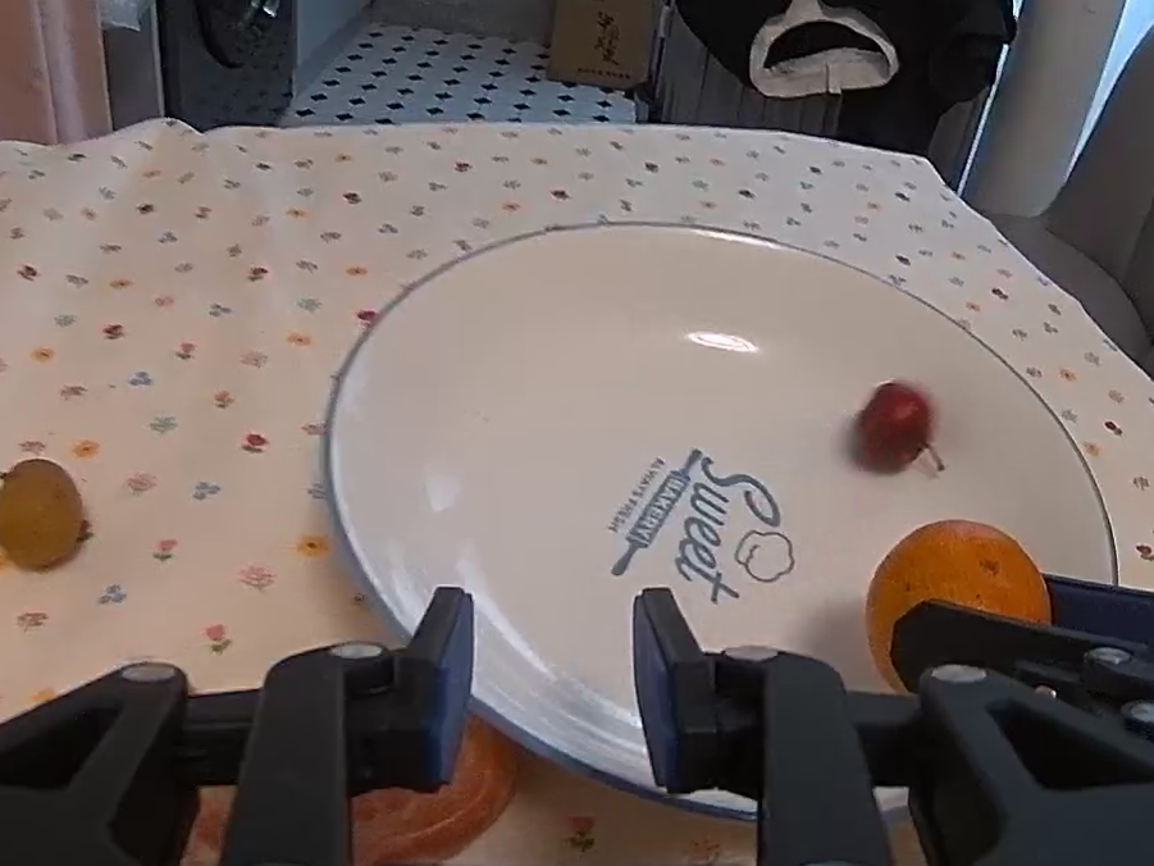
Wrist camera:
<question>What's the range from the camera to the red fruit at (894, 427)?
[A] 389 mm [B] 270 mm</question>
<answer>B</answer>
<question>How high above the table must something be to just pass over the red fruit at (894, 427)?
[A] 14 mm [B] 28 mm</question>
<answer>B</answer>
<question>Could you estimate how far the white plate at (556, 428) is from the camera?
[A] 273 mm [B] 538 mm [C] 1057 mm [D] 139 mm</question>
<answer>A</answer>
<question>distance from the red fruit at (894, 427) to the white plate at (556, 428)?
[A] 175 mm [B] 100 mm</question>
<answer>B</answer>
